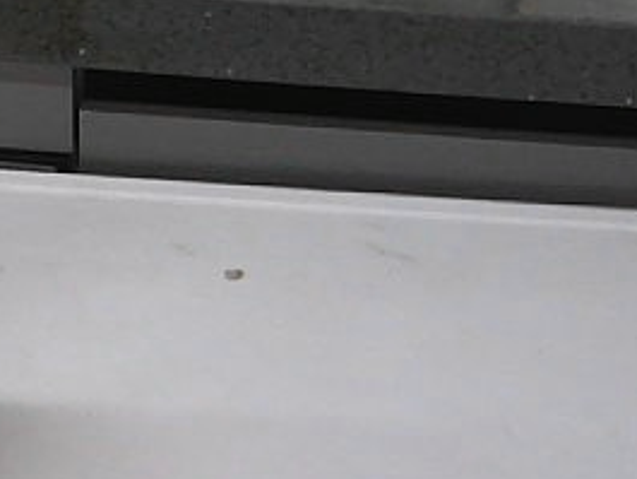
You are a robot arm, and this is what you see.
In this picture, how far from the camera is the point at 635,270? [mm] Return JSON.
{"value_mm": 544}

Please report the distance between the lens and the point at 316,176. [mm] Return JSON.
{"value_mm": 599}

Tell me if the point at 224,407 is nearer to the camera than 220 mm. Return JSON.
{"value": false}

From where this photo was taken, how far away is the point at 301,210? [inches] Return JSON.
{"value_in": 22.5}

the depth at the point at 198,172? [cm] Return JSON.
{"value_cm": 59.7}

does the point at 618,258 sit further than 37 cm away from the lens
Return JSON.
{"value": true}

